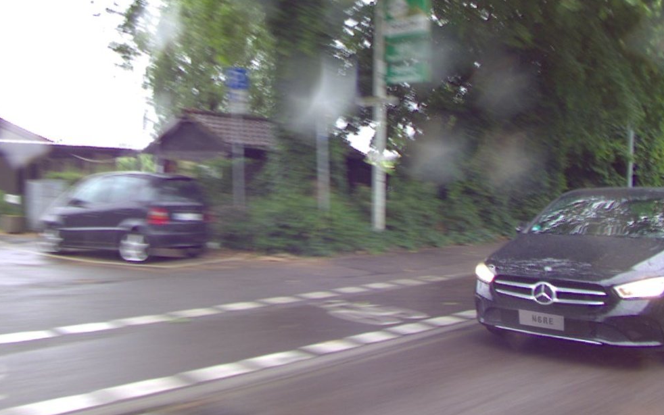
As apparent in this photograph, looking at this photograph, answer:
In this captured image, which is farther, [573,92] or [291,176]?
[573,92]

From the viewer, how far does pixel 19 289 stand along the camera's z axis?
7297 mm

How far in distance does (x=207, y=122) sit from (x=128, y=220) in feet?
17.8

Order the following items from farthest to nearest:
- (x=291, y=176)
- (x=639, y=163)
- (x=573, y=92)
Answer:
(x=639, y=163) → (x=573, y=92) → (x=291, y=176)

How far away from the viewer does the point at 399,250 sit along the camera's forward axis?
13.3m

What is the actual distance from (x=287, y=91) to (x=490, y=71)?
780 centimetres

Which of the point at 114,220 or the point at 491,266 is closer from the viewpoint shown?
the point at 491,266

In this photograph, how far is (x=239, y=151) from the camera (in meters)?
16.2

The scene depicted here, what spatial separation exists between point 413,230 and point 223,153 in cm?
490

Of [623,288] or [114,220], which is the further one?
[114,220]

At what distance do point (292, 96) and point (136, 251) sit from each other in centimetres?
426

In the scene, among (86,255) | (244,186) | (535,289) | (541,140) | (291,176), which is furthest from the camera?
(541,140)

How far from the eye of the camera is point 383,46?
14.0 meters

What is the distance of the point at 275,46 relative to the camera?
13505 millimetres

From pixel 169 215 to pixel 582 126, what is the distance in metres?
16.4

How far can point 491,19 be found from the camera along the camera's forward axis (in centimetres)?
1996

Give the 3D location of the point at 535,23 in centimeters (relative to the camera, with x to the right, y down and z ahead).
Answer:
(527, -470, 1897)

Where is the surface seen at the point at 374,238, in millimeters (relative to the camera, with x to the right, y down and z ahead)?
(785, 577, 13698)

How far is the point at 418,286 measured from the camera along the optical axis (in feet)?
31.6

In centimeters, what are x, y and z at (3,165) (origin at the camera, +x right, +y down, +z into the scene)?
(-1364, -168, 2603)

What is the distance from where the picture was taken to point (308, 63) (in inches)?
512

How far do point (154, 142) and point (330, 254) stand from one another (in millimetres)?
8537

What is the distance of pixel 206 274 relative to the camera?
9125mm
